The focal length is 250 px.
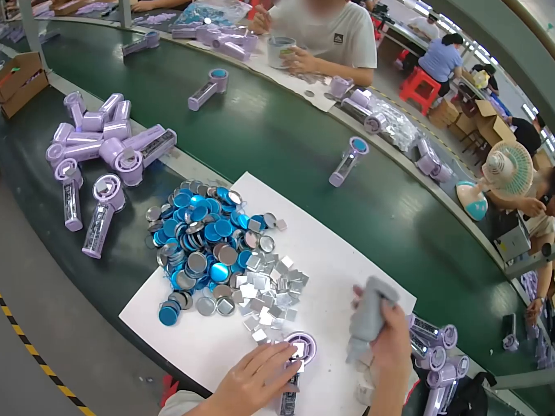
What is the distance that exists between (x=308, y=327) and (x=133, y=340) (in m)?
0.304

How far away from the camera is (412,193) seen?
2.223 ft

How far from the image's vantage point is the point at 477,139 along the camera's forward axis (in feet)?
7.250

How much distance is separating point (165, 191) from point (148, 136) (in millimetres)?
127

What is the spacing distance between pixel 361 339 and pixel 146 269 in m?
0.380

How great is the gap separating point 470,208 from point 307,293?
2.321 ft

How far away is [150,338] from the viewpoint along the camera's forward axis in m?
0.327

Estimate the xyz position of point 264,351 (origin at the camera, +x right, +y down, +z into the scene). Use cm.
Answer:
(-1.6, 20.0, 31.1)

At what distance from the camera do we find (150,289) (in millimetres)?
364

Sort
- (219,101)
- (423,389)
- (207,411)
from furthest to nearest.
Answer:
(219,101)
(423,389)
(207,411)

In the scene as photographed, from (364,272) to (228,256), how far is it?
10.72 inches

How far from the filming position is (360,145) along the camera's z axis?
60.4cm

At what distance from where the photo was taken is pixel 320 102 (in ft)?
2.379

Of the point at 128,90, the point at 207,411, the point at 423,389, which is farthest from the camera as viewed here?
the point at 128,90

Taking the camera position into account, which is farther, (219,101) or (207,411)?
(219,101)

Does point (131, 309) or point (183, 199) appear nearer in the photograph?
point (131, 309)

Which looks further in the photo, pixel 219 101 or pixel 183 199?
pixel 219 101

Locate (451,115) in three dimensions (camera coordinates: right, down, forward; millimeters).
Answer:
(1958, -1070, 2180)

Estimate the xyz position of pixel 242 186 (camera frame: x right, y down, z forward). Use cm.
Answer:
(-7.0, -4.4, 49.9)

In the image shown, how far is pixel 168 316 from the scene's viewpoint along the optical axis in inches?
13.61

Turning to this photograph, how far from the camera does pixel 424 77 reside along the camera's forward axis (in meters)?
2.212

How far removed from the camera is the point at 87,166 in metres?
0.443

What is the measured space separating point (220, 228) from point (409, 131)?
716mm
